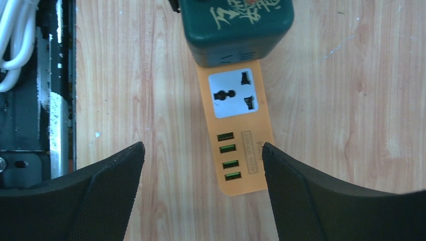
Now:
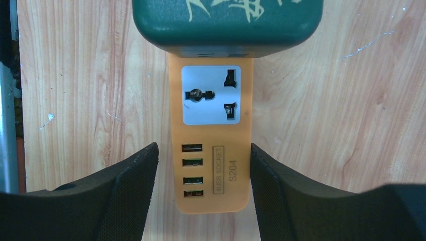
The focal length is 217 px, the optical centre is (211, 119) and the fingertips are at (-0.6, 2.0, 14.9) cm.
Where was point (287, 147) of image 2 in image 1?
[291, 138]
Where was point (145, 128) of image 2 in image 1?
[172, 134]
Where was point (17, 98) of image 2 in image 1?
[69, 127]
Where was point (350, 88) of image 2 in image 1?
[332, 81]
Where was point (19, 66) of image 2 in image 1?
[75, 98]
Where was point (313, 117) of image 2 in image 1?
[308, 109]
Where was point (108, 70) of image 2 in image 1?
[141, 92]
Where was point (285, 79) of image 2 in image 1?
[279, 81]
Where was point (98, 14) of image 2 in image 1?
[132, 52]
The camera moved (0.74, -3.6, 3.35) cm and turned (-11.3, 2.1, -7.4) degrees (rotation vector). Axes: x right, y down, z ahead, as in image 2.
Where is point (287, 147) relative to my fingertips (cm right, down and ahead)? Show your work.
Match in image 1: (291, 138)
Lens distortion: small
With the camera's turn undone = (291, 138) rotated by (11.3, -2.1, 7.4) degrees = (282, 105)
Parallax in y = 105 - 147 = -42 px
Pixels from centre = 105 - 119 = -14 px
Depth = (focal length * move down - pixels from centre * move ahead) / parallax = (217 * (-3.6) - (-14) * 3.35) / (-42) = (-781.2 - (-46.9)) / (-42) = -734.3 / (-42) = 17.5 cm
Right of the camera = (x - centre x) * depth / focal length = (287 - 211) * 17.5 / 217 = 6.1 cm
Down from the camera = (y - centre y) * depth / focal length = (147 - 119) * 17.5 / 217 = 2.3 cm
Offset = (right, down, depth) - fingertips = (6.1, 2.3, 17.5) - (-0.6, 2.0, 14.9) = (6.7, 0.3, 2.6) cm
Is that point where the fingertips would close? no
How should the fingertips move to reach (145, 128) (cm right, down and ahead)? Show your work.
Match in image 1: (172, 134)
Lens distortion: small
With the camera's turn undone = (172, 134) rotated by (11.3, -2.1, 7.4) degrees = (165, 85)
Parallax in y = 85 - 128 = -43 px
Pixels from centre = 85 - 119 = -34 px
Depth = (focal length * move down - pixels from centre * move ahead) / parallax = (217 * (-3.6) - (-34) * 3.35) / (-43) = (-781.2 - (-113.9)) / (-43) = -667.3 / (-43) = 15.5 cm
Right of the camera = (x - centre x) * depth / focal length = (145 - 211) * 15.5 / 217 = -4.7 cm
Down from the camera = (y - centre y) * depth / focal length = (128 - 119) * 15.5 / 217 = 0.6 cm
Offset = (right, down, depth) - fingertips = (-4.7, 0.6, 15.5) - (-0.6, 2.0, 14.9) = (-4.1, -1.4, 0.6) cm
Is that point where the fingertips would close? maybe
